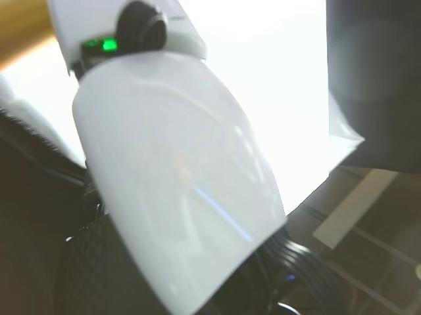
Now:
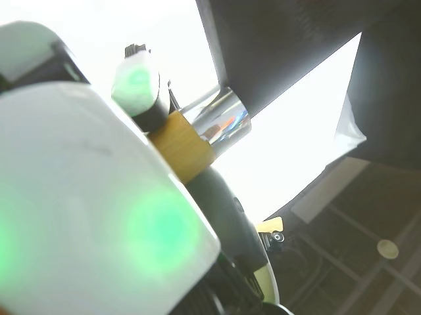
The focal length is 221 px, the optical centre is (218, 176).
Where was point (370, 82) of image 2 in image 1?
[350, 81]
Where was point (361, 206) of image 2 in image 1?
[392, 227]
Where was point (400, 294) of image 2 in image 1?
out of view
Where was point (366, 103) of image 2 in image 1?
[354, 102]
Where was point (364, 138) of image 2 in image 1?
[362, 139]
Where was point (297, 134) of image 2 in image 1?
[285, 137]
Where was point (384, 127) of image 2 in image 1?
[381, 126]
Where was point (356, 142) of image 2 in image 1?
[354, 143]
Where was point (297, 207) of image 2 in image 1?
[320, 233]
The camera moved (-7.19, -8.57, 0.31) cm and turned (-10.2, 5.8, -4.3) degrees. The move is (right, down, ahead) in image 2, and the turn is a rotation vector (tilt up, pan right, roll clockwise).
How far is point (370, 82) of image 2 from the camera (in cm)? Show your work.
In image 1: (350, 81)
Lens distortion: too large to triangulate
Depth by eye ≈ 54.0 cm
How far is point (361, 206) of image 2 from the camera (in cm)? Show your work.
In image 1: (392, 227)
Lens distortion: too large to triangulate
Depth by eye ≈ 205.1 cm
